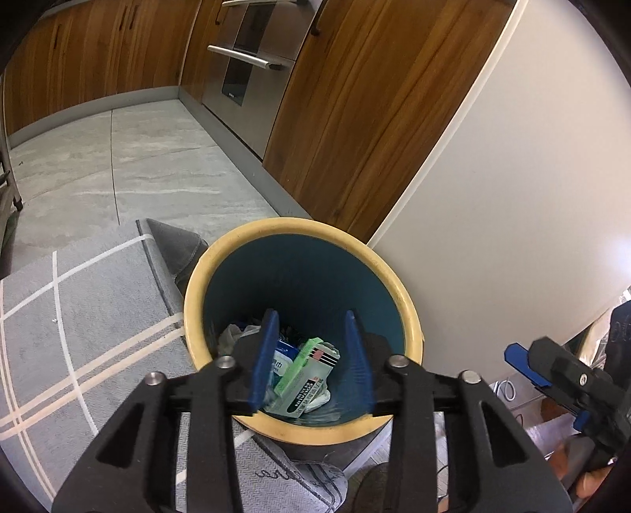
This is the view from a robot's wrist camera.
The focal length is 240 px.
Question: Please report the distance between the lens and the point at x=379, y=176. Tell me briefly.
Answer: About 0.425 m.

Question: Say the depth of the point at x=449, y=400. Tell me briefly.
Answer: Estimated at 0.062 m.

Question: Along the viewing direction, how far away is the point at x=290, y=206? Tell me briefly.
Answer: I'd estimate 0.643 m.

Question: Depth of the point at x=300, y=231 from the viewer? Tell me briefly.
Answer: Depth: 0.309 m.

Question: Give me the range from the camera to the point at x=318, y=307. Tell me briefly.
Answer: 0.401 m or so.

